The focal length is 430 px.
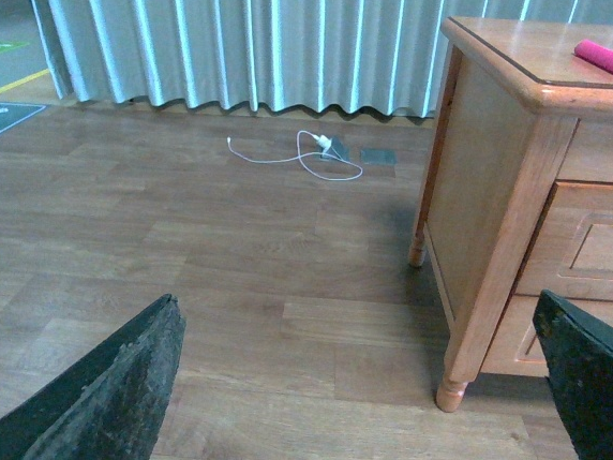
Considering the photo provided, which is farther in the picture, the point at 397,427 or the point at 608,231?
the point at 397,427

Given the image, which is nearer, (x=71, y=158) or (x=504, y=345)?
(x=504, y=345)

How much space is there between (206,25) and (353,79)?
60.4 cm

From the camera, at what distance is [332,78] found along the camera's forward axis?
68.07 inches

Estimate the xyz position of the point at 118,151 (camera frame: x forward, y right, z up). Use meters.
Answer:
(1.474, -0.648, 0.270)

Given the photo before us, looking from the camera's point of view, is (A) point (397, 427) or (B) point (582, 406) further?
(A) point (397, 427)

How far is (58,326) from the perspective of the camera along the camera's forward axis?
2.693 ft

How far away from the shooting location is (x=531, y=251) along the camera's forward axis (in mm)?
473

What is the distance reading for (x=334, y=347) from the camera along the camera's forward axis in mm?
790

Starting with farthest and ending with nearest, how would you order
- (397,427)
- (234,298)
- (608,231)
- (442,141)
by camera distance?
(234,298) → (442,141) → (397,427) → (608,231)

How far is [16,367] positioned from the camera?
2.422 feet

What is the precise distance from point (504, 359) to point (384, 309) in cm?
31.5

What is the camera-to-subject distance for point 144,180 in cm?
130.6

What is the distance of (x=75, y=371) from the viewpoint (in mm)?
72

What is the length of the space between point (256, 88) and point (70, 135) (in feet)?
2.380

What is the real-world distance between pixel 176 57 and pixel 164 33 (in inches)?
3.71

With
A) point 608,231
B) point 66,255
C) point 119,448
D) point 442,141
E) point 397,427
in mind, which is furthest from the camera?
point 66,255

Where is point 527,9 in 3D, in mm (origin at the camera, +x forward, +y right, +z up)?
(1470, 777, 775)

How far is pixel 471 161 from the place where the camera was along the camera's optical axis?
0.587 metres

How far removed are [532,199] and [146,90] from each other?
174.1cm

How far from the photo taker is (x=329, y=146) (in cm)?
154.8

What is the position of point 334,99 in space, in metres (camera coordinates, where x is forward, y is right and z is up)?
(1.788, 0.120, 0.549)

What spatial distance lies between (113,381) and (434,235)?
799mm
